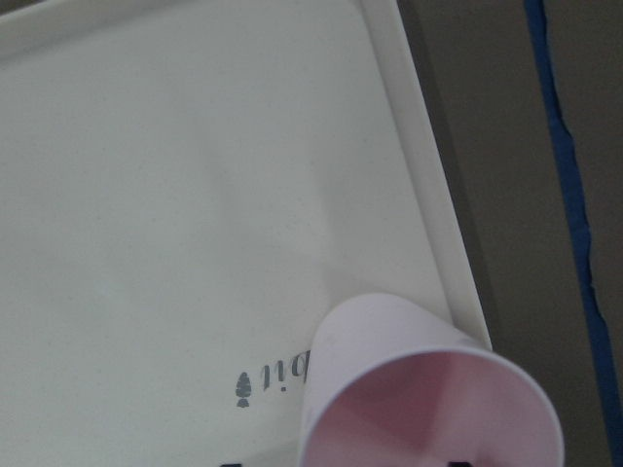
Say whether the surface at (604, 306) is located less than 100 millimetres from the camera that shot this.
No
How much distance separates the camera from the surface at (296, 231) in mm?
~197 millimetres
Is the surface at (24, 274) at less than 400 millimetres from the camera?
Yes
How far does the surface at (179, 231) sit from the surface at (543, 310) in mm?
~172 millimetres
